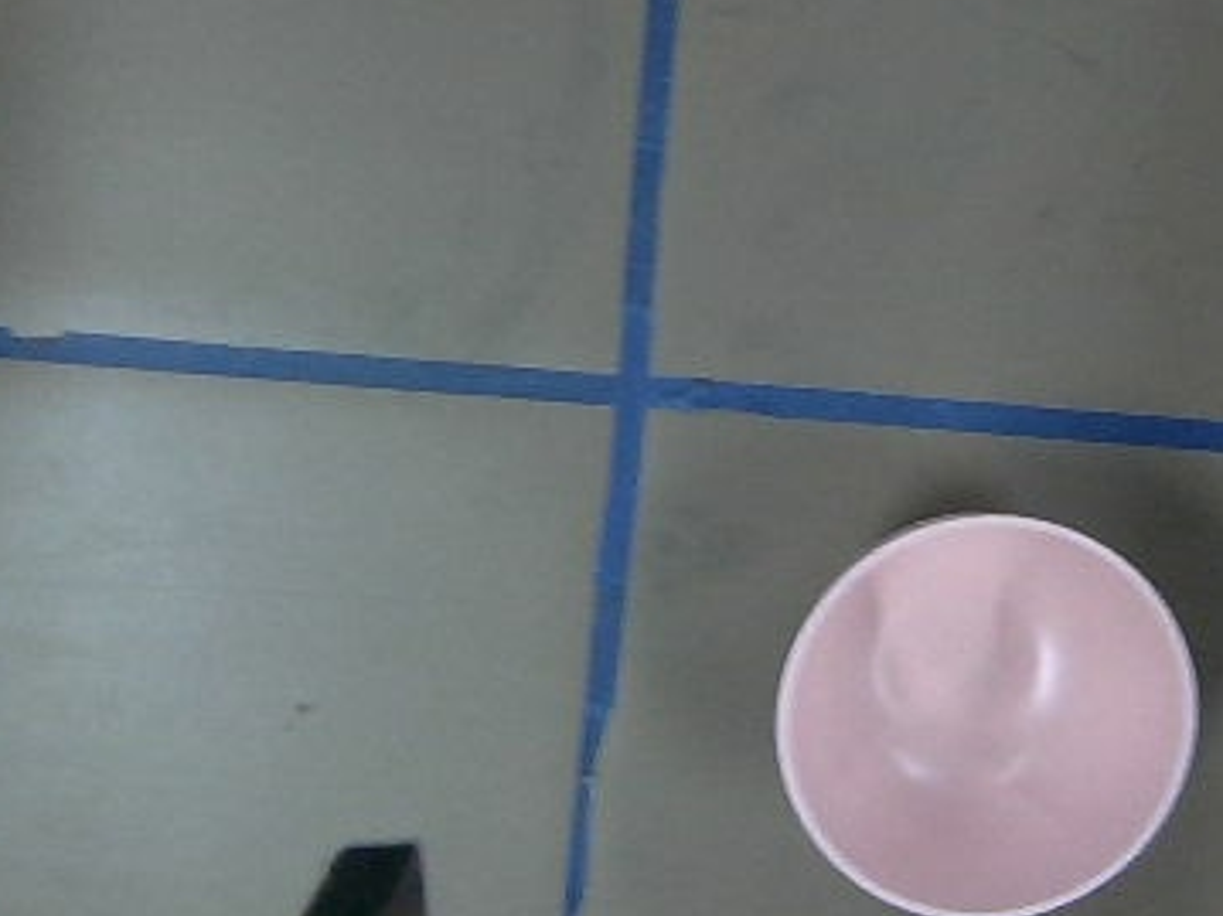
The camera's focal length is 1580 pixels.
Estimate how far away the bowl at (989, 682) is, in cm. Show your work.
Actual span ≈ 12.0 cm
Edges: (778, 718), (1197, 718)
Span in pixels = 1197 − 778 = 419 px
Depth = focal length × actual span / span in pixels = 1580 × 12.0 / 419 = 45.3 cm
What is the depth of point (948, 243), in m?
0.491
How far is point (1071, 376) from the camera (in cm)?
49.7
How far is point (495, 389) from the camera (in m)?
0.490
